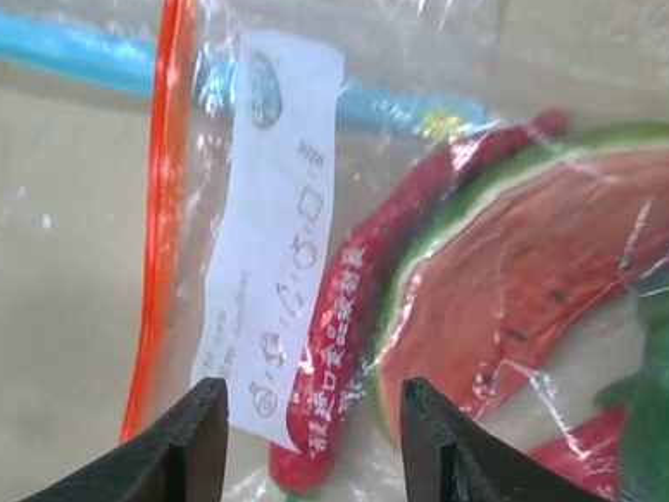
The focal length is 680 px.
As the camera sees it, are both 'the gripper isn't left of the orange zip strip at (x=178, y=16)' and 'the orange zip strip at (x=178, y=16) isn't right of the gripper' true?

yes

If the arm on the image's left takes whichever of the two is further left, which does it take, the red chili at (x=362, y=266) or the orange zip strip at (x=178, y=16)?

the orange zip strip

